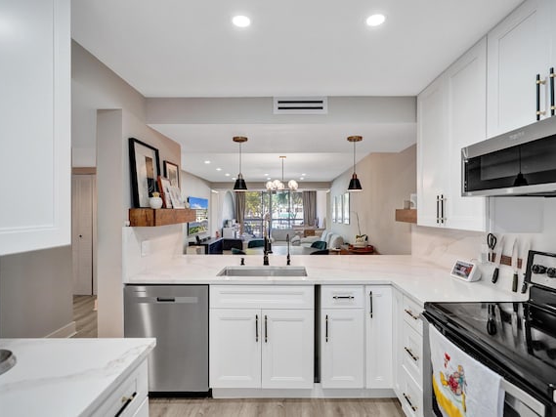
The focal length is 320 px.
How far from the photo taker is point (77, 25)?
5.53 ft

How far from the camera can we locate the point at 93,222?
5552mm

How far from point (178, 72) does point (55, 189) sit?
4.61 ft

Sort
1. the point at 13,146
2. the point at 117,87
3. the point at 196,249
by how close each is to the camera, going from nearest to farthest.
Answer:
the point at 13,146
the point at 117,87
the point at 196,249

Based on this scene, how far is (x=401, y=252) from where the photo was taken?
13.3 feet

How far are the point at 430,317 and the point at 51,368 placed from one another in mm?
1625

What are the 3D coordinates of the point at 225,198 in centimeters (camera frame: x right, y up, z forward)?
(-201, 37, 1223)

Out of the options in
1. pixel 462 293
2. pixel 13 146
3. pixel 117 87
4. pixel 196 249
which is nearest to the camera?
pixel 13 146

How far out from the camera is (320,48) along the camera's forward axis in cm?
189

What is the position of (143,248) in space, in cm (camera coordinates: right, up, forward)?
(-111, -33, 265)

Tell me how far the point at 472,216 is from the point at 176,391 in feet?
7.84

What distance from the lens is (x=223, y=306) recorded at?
239cm

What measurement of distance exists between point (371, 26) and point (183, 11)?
3.16 feet

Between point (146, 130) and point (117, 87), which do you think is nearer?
point (117, 87)

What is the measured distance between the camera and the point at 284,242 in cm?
1118

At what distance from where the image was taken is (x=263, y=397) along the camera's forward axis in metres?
2.44

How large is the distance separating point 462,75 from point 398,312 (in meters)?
1.62

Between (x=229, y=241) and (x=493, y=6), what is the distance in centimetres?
912

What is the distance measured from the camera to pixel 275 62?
207 centimetres

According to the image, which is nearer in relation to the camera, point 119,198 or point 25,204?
point 25,204

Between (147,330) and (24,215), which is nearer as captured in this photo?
(24,215)

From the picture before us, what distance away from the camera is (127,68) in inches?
86.0

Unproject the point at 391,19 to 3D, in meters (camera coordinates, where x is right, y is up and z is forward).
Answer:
(0.58, 0.96, 1.60)
